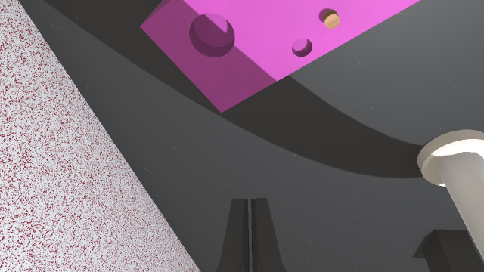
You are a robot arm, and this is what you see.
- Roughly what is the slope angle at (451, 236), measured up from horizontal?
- around 90°
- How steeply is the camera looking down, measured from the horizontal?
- around 48°
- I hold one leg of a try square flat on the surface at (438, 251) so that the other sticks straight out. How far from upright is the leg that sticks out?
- around 90°
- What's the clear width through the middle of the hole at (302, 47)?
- around 0.017 m
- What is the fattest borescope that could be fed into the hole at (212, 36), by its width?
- around 0.039 m
